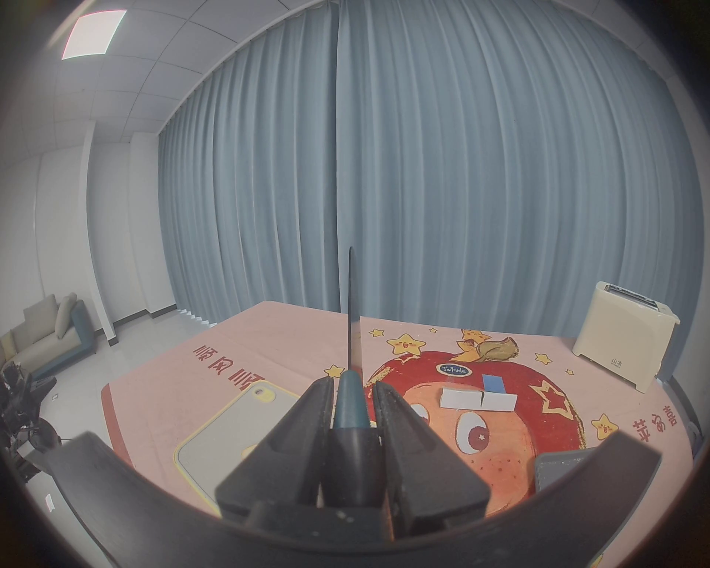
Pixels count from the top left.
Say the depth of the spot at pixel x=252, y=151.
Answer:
Approximately 102.3 cm.
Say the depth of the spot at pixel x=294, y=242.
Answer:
Approximately 114.4 cm.
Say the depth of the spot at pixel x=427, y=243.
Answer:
Approximately 84.7 cm.
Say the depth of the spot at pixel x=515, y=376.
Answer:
Approximately 26.6 cm.
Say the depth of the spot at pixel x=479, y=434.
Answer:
Approximately 18.5 cm.
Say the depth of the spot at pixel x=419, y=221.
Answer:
Approximately 83.2 cm.
